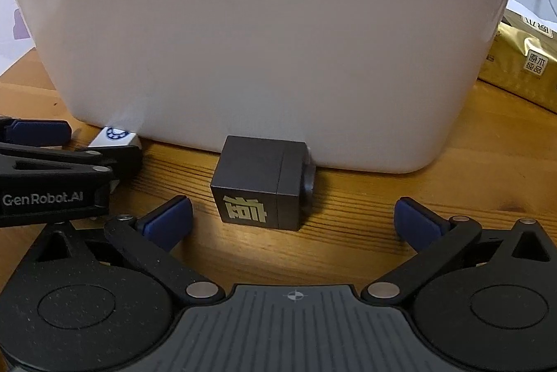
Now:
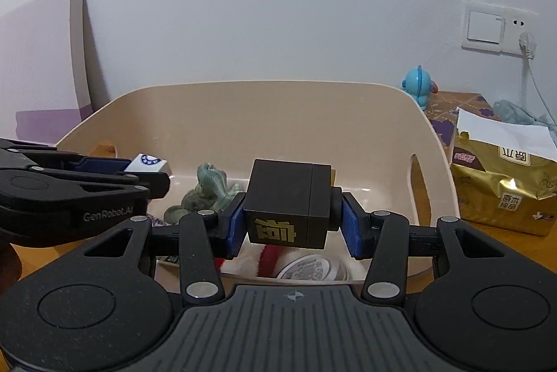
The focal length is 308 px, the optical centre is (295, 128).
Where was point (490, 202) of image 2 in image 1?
[516, 61]
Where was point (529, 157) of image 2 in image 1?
[551, 32]
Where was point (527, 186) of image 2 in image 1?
[552, 51]
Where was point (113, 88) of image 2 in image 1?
out of view
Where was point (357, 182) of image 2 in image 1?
hidden
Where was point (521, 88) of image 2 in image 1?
[534, 8]
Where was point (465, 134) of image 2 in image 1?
out of view
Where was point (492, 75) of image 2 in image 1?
out of view
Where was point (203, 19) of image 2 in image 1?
out of view
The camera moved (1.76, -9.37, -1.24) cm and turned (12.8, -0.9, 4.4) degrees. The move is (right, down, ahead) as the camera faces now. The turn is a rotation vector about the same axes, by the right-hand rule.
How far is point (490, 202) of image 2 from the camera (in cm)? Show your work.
In image 1: (516, 61)
Lens distortion: too large to triangulate
Depth ≈ 23.9 cm
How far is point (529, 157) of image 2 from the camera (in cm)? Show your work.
In image 1: (551, 32)
Lens distortion: too large to triangulate
Depth ≈ 24.1 cm
